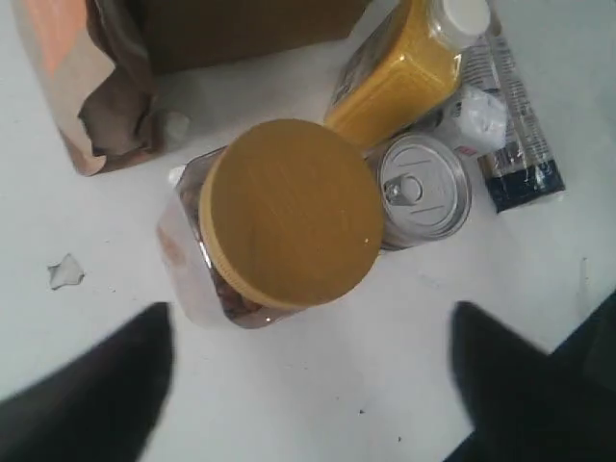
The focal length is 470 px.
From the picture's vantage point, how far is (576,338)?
1.560ft

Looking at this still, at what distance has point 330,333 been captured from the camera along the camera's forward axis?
1.267ft

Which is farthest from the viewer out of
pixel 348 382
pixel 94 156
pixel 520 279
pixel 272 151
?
pixel 520 279

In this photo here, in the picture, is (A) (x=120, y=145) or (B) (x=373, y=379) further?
(B) (x=373, y=379)

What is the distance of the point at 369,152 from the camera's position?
17.20 inches

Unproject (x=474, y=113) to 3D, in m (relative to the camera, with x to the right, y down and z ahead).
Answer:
(0.129, -0.075, 0.368)

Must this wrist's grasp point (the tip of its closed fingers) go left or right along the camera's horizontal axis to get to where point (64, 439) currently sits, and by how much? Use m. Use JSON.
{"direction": "left", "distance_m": 0.036}

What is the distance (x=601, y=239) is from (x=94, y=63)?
1.737 feet

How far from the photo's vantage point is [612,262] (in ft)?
1.719

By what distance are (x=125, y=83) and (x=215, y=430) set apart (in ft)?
0.790

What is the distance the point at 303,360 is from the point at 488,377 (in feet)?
0.957

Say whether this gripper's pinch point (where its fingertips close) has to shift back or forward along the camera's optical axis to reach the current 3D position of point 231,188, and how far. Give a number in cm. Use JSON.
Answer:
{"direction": "forward", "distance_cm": 10.1}

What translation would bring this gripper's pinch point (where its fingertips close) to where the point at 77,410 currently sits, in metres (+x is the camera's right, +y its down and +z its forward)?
(-0.036, -0.001, -0.047)

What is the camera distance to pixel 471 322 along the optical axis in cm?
10.3

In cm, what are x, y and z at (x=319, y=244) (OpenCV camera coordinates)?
(0.6, 1.7, 22.9)

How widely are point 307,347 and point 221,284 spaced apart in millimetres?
169

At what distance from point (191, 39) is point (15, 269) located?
20.0 centimetres

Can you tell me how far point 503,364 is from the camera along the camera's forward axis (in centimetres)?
8.9

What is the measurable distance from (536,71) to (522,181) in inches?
6.83

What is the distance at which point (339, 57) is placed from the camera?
46.6cm

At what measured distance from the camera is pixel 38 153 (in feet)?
1.132

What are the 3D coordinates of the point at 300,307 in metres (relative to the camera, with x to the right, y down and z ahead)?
(-0.003, 0.046, 0.220)

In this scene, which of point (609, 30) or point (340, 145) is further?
point (609, 30)

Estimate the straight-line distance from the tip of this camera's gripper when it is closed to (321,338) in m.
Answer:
0.273

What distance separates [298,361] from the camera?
14.59 inches

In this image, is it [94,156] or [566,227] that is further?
[566,227]

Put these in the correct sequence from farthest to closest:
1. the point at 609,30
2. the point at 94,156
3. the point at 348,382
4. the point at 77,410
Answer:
1. the point at 609,30
2. the point at 348,382
3. the point at 94,156
4. the point at 77,410
